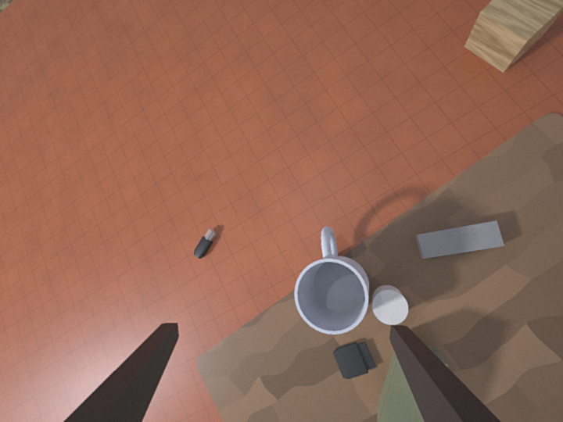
**Question:** Please report the distance between the lens and the mug at [332, 290]. Answer in a sentence.
**Answer:** Seen from the camera, the mug at [332, 290] lies at a depth of 14.9 inches.

**Question:** What's the distance from my viewpoint to the cube at [511, 29]? Answer in a sentence.
**Answer:** The distance between the lens and the cube at [511, 29] is 12.1 inches.

**Question:** how far apart the block at [460, 240] and the plug at [353, 359]
Answer in a sentence.
**Answer:** In the real scene, the block at [460, 240] and the plug at [353, 359] are separated by 7.4 inches, point to point.

**Question:** Which of the cylinder at [389, 305] or the spot at pixel [98, 255] is the shorter distance from the camera? Answer in a sentence.
**Answer:** The nearer to the camera, of the cylinder at [389, 305] and the spot at pixel [98, 255], is the cylinder at [389, 305].

**Question:** Camera-to-block at [460, 240] range? Answer in a sentence.
**Answer:** Seen from the camera, the block at [460, 240] lies at a depth of 13.1 inches.

**Question:** please estimate depth for the plug at [353, 359]
Tell me briefly.
**Answer:** The depth of the plug at [353, 359] is 14.0 inches.

**Question:** Looking at this photo, what's the depth of the spot at pixel [236, 373]? Answer in a sentence.
**Answer:** The camera is separated from the spot at pixel [236, 373] by 16.0 inches.

**Question:** How far is the spot at pixel [407, 72] from me, looking through this camera? Answer in a sentence.
**Answer:** The distance between the lens and the spot at pixel [407, 72] is 15.4 inches.

